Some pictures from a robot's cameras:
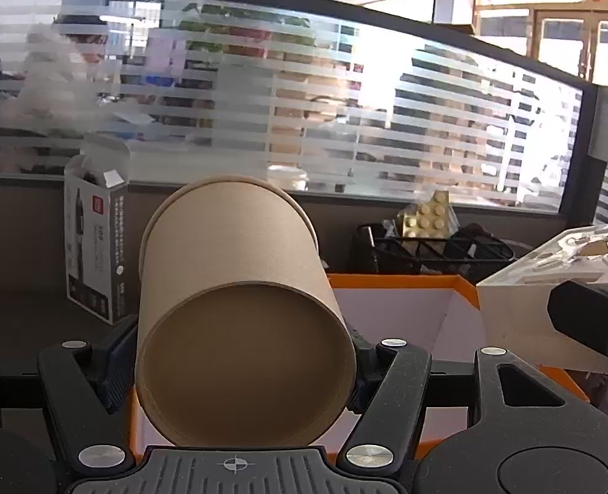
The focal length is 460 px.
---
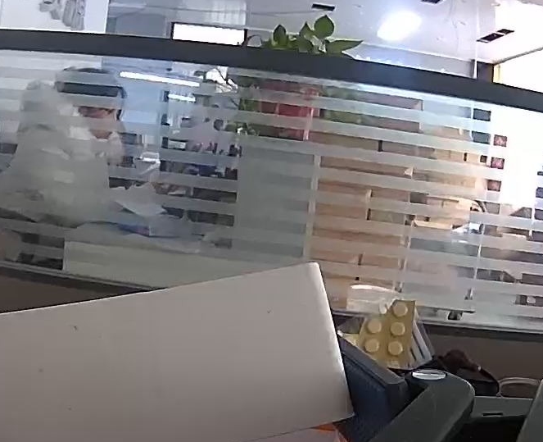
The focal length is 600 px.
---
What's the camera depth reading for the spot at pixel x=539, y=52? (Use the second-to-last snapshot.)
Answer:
Around 4.128 metres
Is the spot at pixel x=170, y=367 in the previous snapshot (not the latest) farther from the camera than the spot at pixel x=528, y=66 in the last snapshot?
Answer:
Nope
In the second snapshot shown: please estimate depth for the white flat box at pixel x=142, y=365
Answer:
Around 0.105 metres
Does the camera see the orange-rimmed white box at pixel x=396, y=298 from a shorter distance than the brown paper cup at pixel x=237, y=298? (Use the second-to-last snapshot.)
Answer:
Nope
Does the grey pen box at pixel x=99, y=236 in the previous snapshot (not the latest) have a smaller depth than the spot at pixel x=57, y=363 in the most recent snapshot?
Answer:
Nope
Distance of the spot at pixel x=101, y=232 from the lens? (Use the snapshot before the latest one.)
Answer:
Around 0.390 metres
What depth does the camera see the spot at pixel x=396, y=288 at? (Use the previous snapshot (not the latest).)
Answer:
Around 0.404 metres
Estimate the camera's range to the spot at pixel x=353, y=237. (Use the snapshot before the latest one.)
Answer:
Around 0.503 metres
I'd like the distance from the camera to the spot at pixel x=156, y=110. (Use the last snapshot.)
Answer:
Around 0.509 metres
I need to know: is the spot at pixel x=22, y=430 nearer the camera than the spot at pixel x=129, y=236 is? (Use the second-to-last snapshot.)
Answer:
Yep
